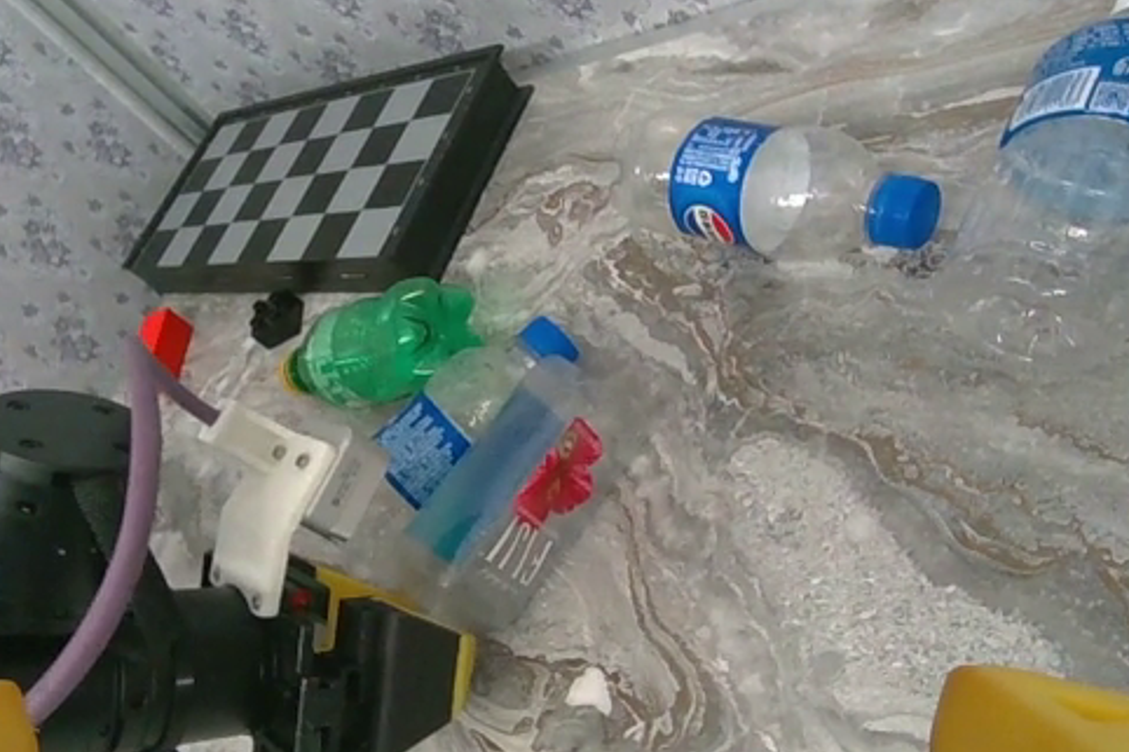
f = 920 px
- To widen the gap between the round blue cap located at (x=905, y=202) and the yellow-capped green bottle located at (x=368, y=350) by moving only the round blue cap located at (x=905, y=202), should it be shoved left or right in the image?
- right
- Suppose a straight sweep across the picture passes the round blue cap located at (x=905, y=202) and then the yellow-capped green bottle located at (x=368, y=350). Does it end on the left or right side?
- left
